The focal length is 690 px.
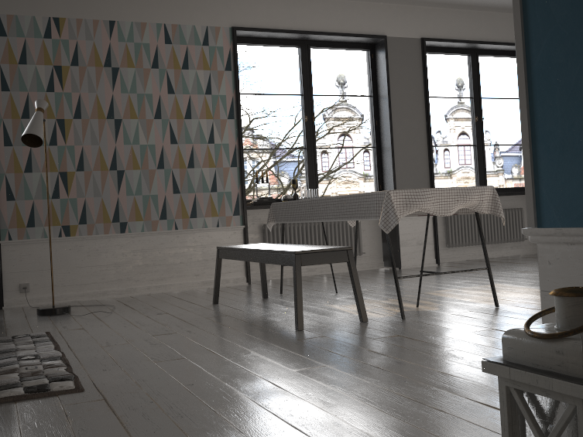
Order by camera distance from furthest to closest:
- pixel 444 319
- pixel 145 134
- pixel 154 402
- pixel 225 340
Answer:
1. pixel 145 134
2. pixel 444 319
3. pixel 225 340
4. pixel 154 402

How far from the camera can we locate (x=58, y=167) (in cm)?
624

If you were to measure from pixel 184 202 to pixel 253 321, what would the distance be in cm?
255

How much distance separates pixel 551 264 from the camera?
1.79 meters

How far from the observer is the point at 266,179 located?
281 inches

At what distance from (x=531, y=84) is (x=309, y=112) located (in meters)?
5.75

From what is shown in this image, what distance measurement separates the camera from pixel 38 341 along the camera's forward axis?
402 cm

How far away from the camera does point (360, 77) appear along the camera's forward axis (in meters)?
43.0

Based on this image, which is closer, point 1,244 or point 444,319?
point 444,319

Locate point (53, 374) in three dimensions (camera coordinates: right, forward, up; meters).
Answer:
(-1.05, 3.03, -0.69)

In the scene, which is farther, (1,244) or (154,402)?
(1,244)

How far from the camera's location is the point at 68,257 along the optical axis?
6.26 m

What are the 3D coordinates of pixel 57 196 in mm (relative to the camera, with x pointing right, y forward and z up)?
(-2134, 6232, 206)

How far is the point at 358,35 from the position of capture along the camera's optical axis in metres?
7.49

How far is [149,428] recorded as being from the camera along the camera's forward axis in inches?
88.1

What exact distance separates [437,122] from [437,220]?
38851 millimetres

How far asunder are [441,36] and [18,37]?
4642mm

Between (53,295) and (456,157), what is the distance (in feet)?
140

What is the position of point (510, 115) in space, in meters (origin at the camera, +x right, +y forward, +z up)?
(15.30, 47.78, 7.20)

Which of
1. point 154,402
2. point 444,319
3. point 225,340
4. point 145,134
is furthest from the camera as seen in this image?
point 145,134

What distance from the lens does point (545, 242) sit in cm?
179

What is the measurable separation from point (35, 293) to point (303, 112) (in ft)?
10.9

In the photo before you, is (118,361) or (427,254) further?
(427,254)
